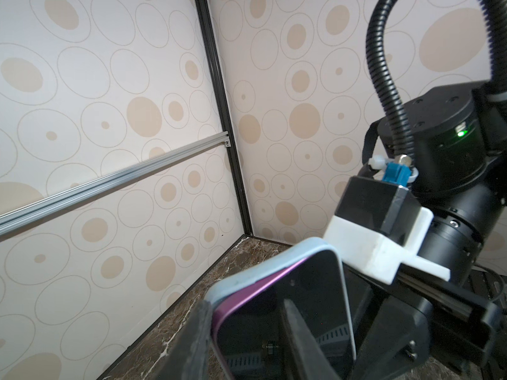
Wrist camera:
lateral and vertical gripper move to the phone case at column 256, row 273 (cm):
right: 0.6, up: 1.5
the phone case at column 256, row 273 depth value (cm):
9.3
